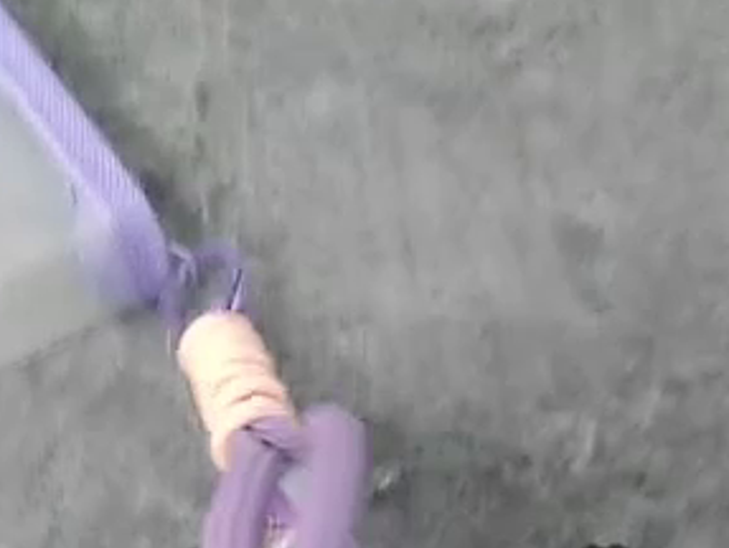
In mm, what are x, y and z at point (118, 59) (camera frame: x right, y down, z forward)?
(-61, -52, 288)

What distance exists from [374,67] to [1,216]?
0.097m

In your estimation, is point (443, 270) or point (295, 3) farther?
point (295, 3)

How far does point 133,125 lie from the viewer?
0.911 feet

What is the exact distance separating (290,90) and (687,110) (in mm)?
97

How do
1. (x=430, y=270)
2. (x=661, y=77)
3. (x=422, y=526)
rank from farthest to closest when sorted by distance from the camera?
(x=661, y=77), (x=430, y=270), (x=422, y=526)

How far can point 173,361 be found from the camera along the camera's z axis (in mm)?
245

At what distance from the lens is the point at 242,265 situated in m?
0.258

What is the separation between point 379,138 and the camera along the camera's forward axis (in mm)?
279

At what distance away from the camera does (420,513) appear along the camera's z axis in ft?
0.749

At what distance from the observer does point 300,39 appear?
29.4 centimetres

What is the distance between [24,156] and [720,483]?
0.172 metres

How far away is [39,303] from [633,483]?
0.133 meters

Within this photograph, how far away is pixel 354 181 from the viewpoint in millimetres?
272

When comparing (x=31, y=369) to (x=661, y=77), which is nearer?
(x=31, y=369)

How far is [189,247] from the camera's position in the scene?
0.260m

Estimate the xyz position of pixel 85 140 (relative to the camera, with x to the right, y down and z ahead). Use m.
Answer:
(-0.061, -0.029, 0.254)

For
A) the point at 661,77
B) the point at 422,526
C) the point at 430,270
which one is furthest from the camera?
the point at 661,77

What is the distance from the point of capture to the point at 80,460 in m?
0.231

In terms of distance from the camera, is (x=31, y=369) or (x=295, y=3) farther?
(x=295, y=3)

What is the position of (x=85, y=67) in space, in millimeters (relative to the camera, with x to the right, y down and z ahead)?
(-68, -50, 286)

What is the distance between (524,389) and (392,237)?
0.047 meters
